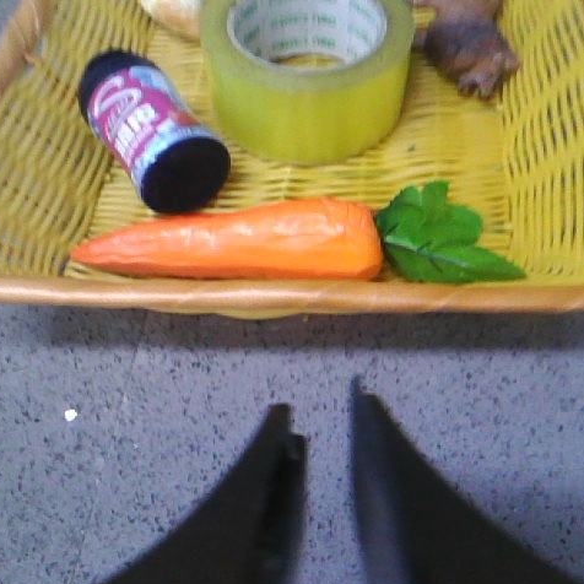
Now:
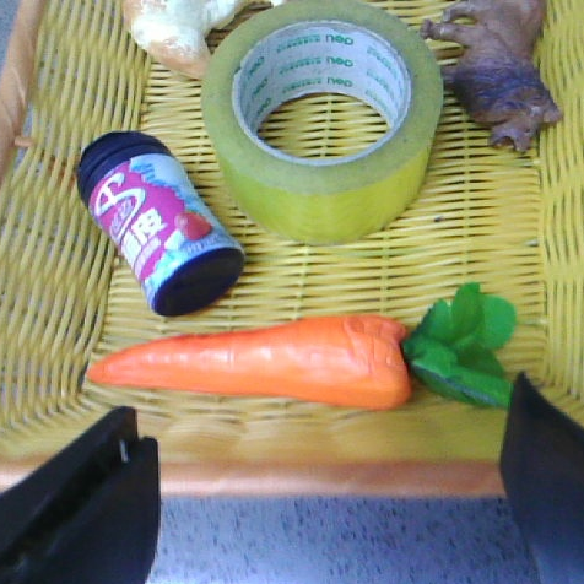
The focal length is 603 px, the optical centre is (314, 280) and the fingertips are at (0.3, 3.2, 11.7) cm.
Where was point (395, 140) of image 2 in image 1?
[372, 59]
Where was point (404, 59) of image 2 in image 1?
[381, 2]
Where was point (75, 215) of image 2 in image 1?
[73, 128]
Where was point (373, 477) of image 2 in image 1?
[344, 289]
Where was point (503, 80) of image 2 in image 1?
[468, 31]
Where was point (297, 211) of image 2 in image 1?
[282, 117]
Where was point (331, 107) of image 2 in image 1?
[316, 63]
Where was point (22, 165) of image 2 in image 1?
[29, 76]
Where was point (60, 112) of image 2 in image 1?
[69, 48]
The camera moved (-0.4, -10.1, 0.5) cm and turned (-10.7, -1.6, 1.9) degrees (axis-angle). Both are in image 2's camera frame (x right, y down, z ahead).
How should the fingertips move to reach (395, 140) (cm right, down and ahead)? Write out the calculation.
Match in image 1: (372, 59)
Lens distortion: small
With the camera's turn undone = (372, 59) rotated by (10.7, 1.6, -1.9) degrees = (385, -83)
Parallax in y = -83 - 140 = -223 px
Pixels from centre = -83 - 280 = -363 px
Depth = (focal length × move down - pixels from centre × move ahead) / parallax = (603 × (-10.1) - (-363) × 0.5) / (-223) = (-6090.3 - (-181.5)) / (-223) = -5908.8 / (-223) = 26.5 cm
Right of the camera = (x - centre x) × depth / focal length = (395 - 314) × 26.5 / 603 = 3.6 cm
Down from the camera = (y - centre y) × depth / focal length = (140 - 280) × 26.5 / 603 = -6.2 cm
From the fingertips = (right, down, depth) - fingertips = (3.6, -6.2, 26.5) - (0.3, 3.2, 11.7) = (3.3, -9.4, 14.8) cm
Would the fingertips close on that exact spot? no
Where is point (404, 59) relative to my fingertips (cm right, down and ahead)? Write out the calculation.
Match in image 1: (381, 2)
Lens distortion: small
With the camera's turn undone = (381, 2) rotated by (10.7, 1.6, -1.9) degrees = (395, -153)
Parallax in y = -153 - 59 = -212 px
Pixels from centre = -153 - 280 = -433 px
Depth = (focal length × move down - pixels from centre × move ahead) / parallax = (603 × (-10.1) - (-433) × 0.5) / (-212) = (-6090.3 - (-216.5)) / (-212) = -5873.8 / (-212) = 27.7 cm
Right of the camera = (x - centre x) × depth / focal length = (404 - 314) × 27.7 / 603 = 4.1 cm
Down from the camera = (y - centre y) × depth / focal length = (59 - 280) × 27.7 / 603 = -10.2 cm
From the fingertips = (right, down, depth) - fingertips = (4.1, -10.2, 27.7) - (0.3, 3.2, 11.7) = (3.8, -13.4, 16.0) cm
Would the fingertips close on that exact spot? no
